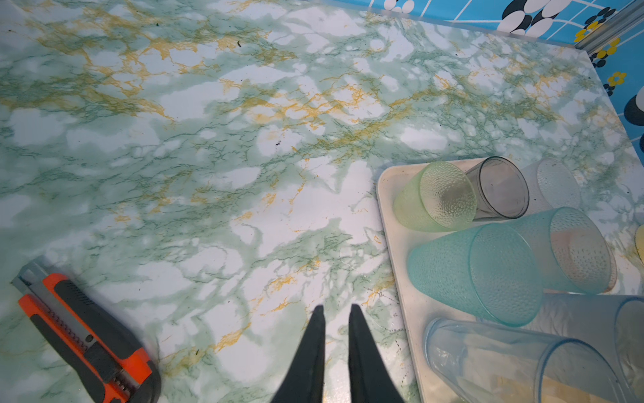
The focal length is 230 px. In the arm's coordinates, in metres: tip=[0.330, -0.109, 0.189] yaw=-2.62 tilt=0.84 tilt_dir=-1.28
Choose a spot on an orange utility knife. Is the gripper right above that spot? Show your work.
Orange utility knife: at (108, 358)
Where the gripper would land: (294, 290)
Error right in the image ≈ -0.154 m
Error up in the image ≈ -0.045 m
Image right, in the arm's axes = (cos(yaw), sin(yaw)) = (cos(-2.62), sin(-2.62)) = (-0.867, -0.498)
Image up, in the arm's axes = (-sin(yaw), cos(yaw)) = (0.498, -0.867)
Move = error right · image right + error up · image up = -0.154 · (-0.867, -0.498) + (-0.045) · (0.498, -0.867) = (0.111, 0.116) m
New position = tip + move = (0.330, -0.109) + (0.111, 0.116) = (0.441, 0.007) m
Length of the move = √(0.111² + 0.116²) = 0.161 m
Lined up (within 0.02 m)? 0.161 ≥ 0.02, so no
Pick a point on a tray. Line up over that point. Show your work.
Tray: at (421, 308)
Where the gripper would land: (294, 290)
Error right in the image ≈ 0.158 m
Error up in the image ≈ -0.023 m
Image right, in the arm's axes = (cos(yaw), sin(yaw)) = (cos(-2.62), sin(-2.62)) = (-0.867, -0.498)
Image up, in the arm's axes = (-sin(yaw), cos(yaw)) = (0.498, -0.867)
Move = error right · image right + error up · image up = 0.158 · (-0.867, -0.498) + (-0.023) · (0.498, -0.867) = (-0.148, -0.059) m
New position = tip + move = (0.330, -0.109) + (-0.148, -0.059) = (0.182, -0.168) m
Length of the move = √((-0.148)² + (-0.059)²) = 0.159 m
Lined up already (within 0.02 m)? 0.159 ≥ 0.02, so no
